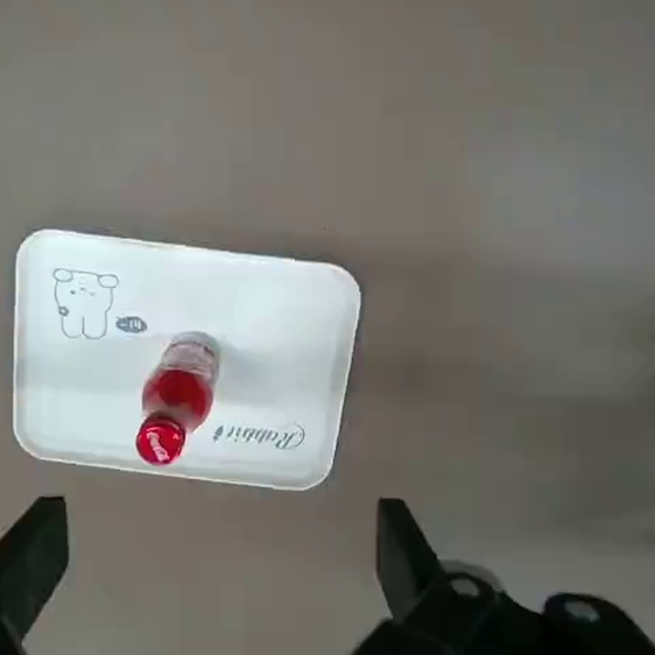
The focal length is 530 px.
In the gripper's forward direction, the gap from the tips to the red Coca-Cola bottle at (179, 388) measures 8.0 inches.
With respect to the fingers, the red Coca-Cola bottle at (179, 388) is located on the left.
